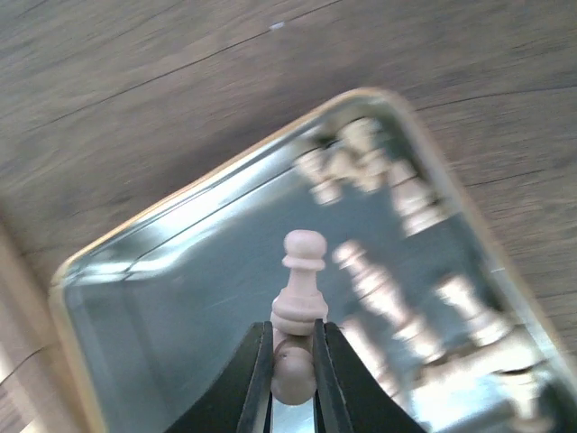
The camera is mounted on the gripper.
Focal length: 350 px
Give a pixel on a pale cream pawn, and its distance along the optical axis in mm. Format: JSON
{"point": [301, 298], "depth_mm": 94}
What distance separates point (150, 333) from the camera? (Unit: mm) Roughly is fine. Format: JSON
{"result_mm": 213}
